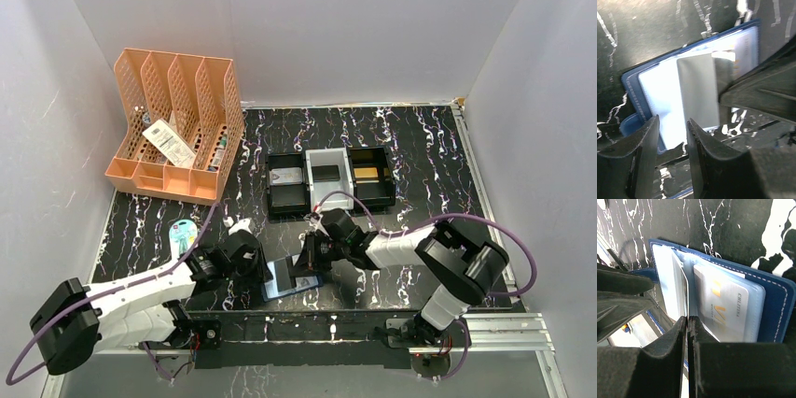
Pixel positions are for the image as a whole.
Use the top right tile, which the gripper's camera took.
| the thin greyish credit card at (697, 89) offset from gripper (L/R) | Right: 2.5cm. |
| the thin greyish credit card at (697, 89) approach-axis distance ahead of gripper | 3.3cm. |
